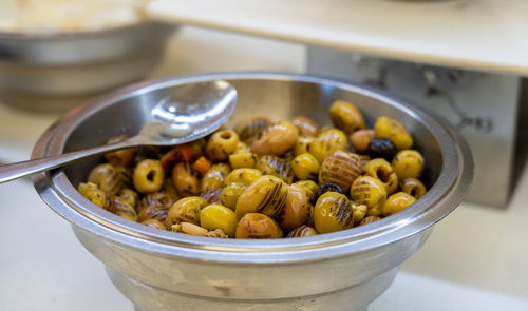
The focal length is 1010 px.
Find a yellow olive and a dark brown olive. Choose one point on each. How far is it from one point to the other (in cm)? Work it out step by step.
Yellow olive: pixel (263, 197), depth ≈ 54.5 cm
Dark brown olive: pixel (327, 189), depth ≈ 58.2 cm
Difference across the image ≈ 3.7 cm
Depth difference = 58.2 - 54.5 = 3.7 cm
Total distance = √(difference across the image² + depth difference²) = √(3.7² + 3.7²) = 5.2 cm
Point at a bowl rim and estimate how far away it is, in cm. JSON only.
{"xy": [257, 249], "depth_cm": 49.5}
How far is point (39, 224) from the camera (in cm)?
73.0
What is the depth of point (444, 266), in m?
0.68
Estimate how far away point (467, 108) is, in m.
0.74
